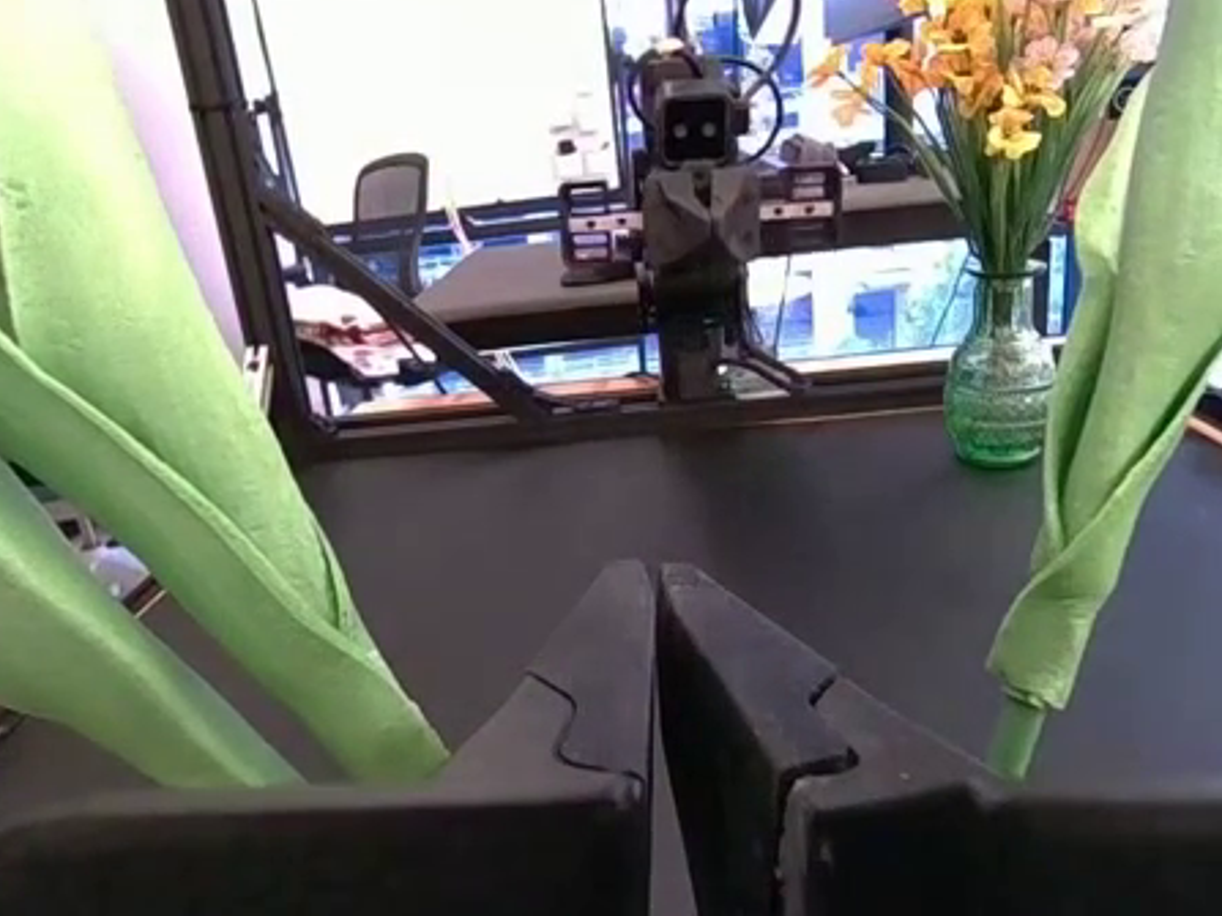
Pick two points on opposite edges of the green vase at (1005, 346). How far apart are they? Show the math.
Real size ≈ 13.1 cm
Edges: (985, 467), (1017, 275)
Size in pixels = √((1017 − 985)² + (467 − 275)²) = 195 px
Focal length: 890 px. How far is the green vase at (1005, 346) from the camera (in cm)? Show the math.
Depth = focal length × real size ÷ size in pixels = 890 × 13.1 ÷ 195 = 59.8 cm
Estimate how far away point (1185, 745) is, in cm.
33.7
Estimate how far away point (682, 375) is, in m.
0.758
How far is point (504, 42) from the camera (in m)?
2.994
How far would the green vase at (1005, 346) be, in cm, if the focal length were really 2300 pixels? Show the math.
Depth = focal length × real size ÷ size in pixels = 2300 × 13.1 ÷ 195 = 154.5 cm
